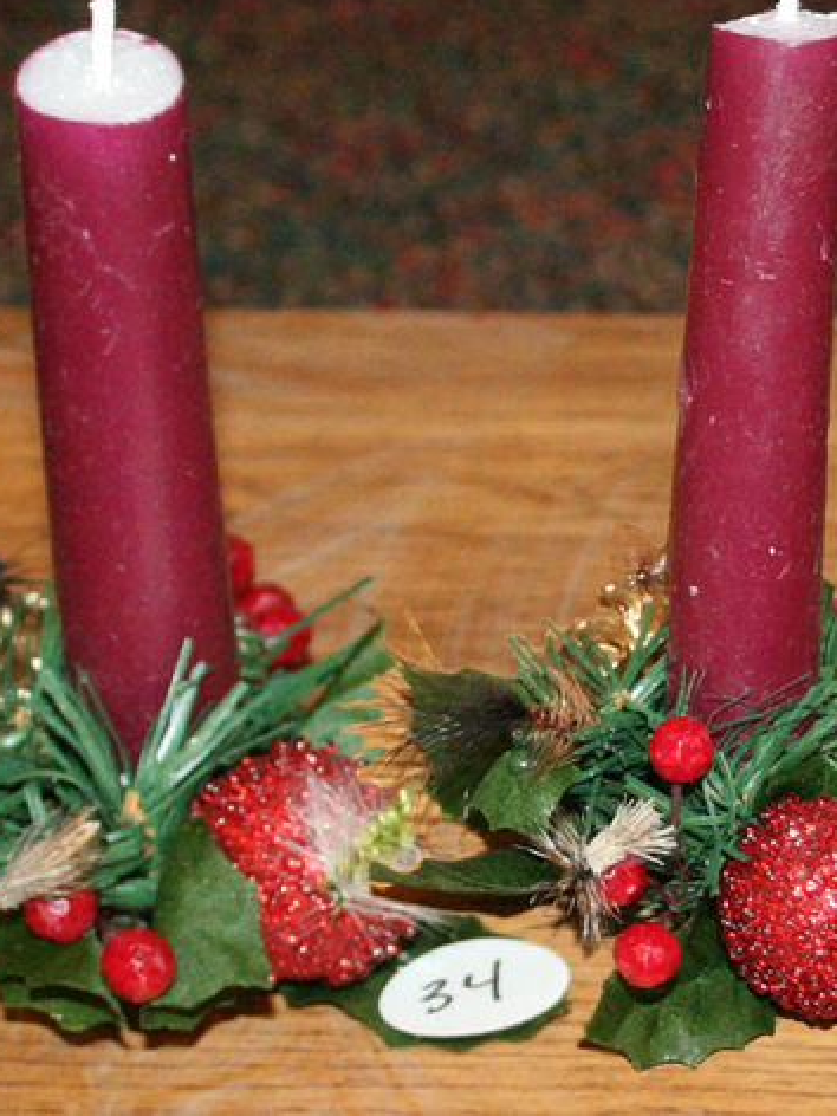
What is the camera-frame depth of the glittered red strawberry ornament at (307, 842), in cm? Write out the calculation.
Edges: (256, 754), (363, 979)
True size across the line of sight ≈ 3.5 cm
Apparent size = √((363 - 256)² + (979 - 754)²) = 249 px
Focal length ≈ 3570 px
Depth = focal length × true size / apparent size = 3570 × 3.5 / 249 = 50.2 cm
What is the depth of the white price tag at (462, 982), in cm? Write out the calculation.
Edges: (378, 1008), (570, 969)
True size across the line of sight ≈ 2.8 cm
Apparent size = √((570 - 378)² + (1008 - 969)²) = 196 px
Depth = focal length × true size / apparent size = 3570 × 2.8 / 196 = 51.0 cm
